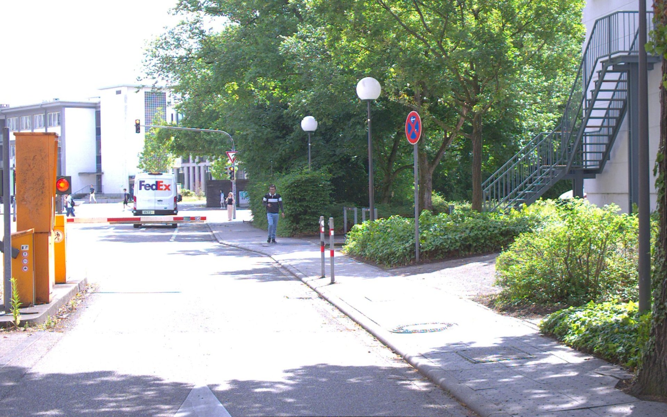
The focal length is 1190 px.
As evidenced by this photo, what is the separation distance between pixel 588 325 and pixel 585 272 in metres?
2.59

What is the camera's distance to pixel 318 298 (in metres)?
17.2

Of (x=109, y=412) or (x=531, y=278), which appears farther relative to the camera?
(x=531, y=278)

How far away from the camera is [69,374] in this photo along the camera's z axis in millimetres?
9648

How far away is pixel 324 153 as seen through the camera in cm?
4400

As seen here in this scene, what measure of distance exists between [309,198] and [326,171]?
20.3 feet

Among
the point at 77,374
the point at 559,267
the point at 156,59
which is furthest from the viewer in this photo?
the point at 156,59

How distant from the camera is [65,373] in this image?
9699 millimetres

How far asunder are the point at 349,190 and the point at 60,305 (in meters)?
32.5

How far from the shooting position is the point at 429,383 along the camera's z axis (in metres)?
9.36

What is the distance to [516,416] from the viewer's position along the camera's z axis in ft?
25.3

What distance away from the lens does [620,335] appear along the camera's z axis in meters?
10.00

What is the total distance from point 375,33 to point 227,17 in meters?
39.3

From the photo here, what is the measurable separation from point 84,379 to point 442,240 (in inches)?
517

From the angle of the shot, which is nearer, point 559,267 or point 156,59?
point 559,267

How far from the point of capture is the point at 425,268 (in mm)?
21496

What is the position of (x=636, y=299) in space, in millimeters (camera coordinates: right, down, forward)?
(3355, 1032, 13070)

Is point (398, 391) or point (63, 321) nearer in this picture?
point (398, 391)

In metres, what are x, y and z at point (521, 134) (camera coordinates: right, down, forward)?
(6.37, -2.32, 39.87)

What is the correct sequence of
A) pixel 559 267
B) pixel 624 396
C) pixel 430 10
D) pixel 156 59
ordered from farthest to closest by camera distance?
pixel 156 59, pixel 430 10, pixel 559 267, pixel 624 396

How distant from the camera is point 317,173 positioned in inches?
1536

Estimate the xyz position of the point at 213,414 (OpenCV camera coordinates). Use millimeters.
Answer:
(-779, 1382, 7882)

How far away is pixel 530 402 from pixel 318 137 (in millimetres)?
37052
